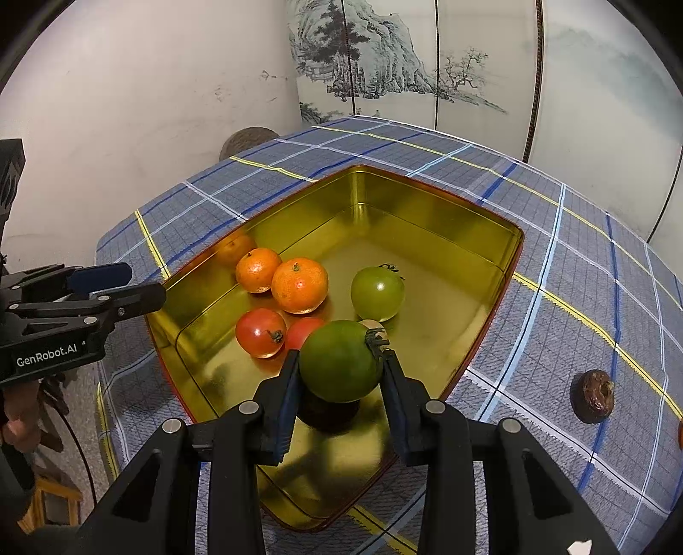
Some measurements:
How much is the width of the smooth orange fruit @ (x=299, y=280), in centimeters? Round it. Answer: Roughly 4 centimeters
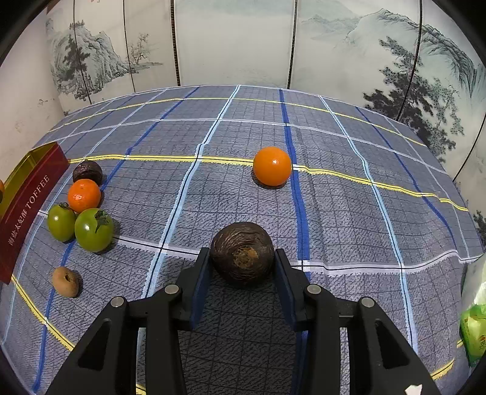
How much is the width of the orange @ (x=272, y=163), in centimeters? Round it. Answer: Roughly 3 centimeters
